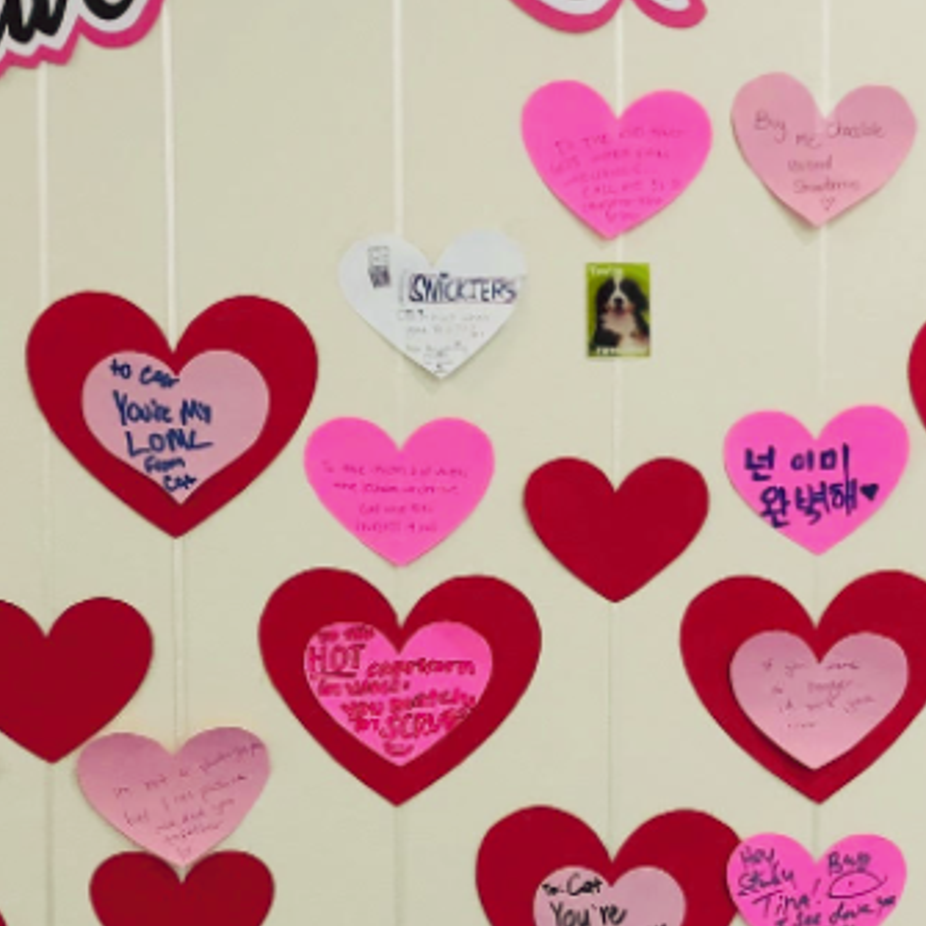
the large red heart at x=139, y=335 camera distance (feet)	4.9
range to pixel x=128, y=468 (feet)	4.9
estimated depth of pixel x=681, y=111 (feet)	4.9
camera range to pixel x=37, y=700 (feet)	5.0
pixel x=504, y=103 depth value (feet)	4.9
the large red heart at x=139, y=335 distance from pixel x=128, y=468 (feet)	0.3
